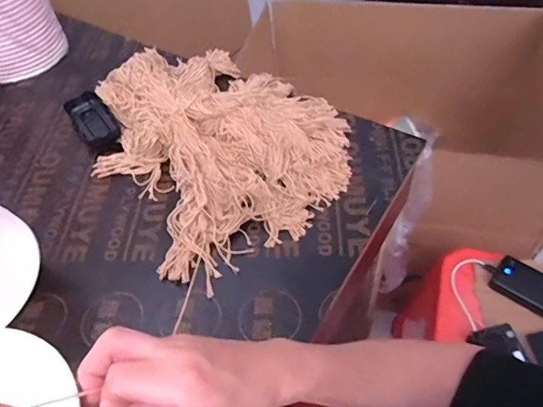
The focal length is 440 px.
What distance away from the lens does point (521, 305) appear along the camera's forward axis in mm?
768

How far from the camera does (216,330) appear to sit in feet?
1.477

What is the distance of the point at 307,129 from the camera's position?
1.891 feet

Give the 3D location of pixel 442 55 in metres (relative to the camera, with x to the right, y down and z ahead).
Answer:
(0.464, -0.402, 1.180)

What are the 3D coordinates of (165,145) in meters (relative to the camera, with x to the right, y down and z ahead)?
(-0.141, -0.078, 0.588)

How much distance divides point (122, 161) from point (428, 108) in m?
1.092

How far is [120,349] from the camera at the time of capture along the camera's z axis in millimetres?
290

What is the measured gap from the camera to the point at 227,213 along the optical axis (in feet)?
1.698

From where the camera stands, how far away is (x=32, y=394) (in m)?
0.292

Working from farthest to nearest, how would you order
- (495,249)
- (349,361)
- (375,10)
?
(375,10) > (495,249) > (349,361)

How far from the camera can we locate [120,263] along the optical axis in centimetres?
50.9

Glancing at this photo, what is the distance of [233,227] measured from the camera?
0.510 metres

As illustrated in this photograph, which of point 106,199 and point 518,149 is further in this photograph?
point 518,149

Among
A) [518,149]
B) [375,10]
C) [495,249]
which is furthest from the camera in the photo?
[518,149]

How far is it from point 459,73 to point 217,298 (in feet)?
3.473

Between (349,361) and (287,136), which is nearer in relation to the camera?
(349,361)

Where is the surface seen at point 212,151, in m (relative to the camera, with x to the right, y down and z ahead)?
(-0.077, -0.068, 0.577)

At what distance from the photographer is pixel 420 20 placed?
3.556 feet

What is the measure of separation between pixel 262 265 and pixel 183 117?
228 mm

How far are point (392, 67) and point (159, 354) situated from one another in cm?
121.1

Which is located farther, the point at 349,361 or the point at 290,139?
the point at 290,139

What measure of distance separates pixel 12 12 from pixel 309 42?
0.844 metres

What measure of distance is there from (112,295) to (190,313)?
0.305ft
